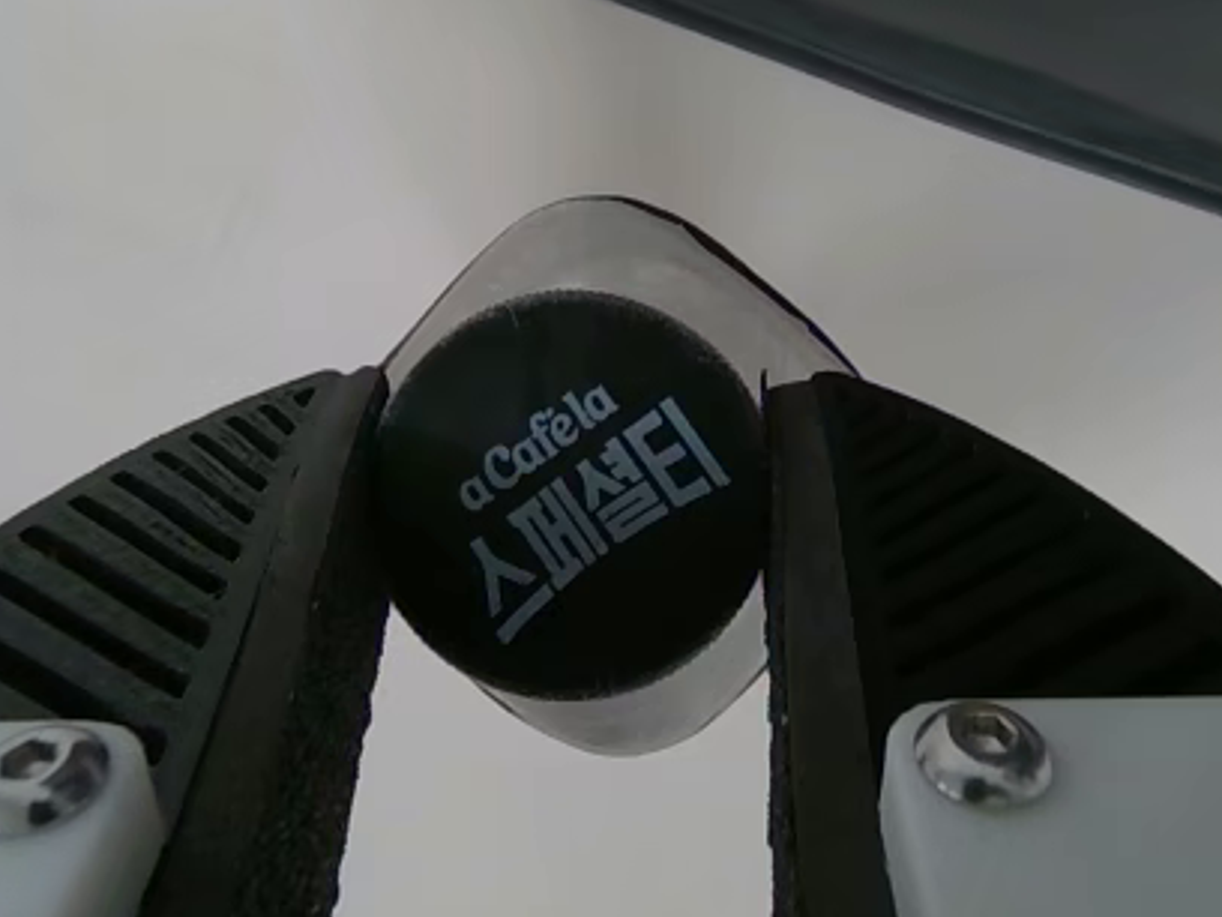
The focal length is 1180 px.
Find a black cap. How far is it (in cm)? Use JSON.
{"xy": [573, 465], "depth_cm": 10.8}
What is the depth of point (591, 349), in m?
0.108
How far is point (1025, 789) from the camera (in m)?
0.060
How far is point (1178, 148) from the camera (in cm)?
30.7
